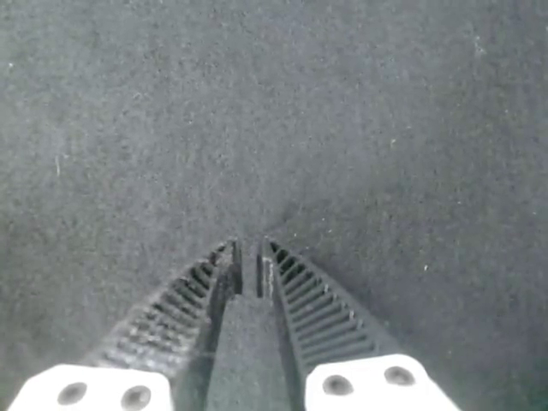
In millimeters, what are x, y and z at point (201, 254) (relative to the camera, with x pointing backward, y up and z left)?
(-146, -21, 25)

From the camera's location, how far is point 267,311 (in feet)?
0.474

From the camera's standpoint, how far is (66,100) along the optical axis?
6.05 inches

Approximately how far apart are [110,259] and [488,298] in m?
0.141

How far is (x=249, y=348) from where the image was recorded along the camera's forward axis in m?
0.144

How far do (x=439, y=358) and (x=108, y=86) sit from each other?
0.162 meters

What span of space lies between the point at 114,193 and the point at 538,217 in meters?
0.159

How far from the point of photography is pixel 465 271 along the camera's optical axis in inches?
5.65

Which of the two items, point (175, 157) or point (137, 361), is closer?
point (137, 361)

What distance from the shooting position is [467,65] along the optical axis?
149mm

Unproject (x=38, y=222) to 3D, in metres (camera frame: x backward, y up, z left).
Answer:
(-0.150, -0.009, 0.089)

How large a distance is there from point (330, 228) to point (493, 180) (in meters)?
0.063

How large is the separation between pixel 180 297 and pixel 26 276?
0.285ft

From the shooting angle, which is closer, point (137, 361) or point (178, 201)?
point (137, 361)

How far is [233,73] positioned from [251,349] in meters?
0.105

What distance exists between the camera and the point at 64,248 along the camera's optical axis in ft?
0.489

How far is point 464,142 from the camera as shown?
14.7 centimetres

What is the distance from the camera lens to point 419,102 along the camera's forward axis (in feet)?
0.488

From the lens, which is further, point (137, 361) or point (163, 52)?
point (163, 52)

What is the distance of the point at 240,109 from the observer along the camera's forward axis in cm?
15.1

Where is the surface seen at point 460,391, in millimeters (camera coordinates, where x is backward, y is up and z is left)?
(-141, -69, -69)
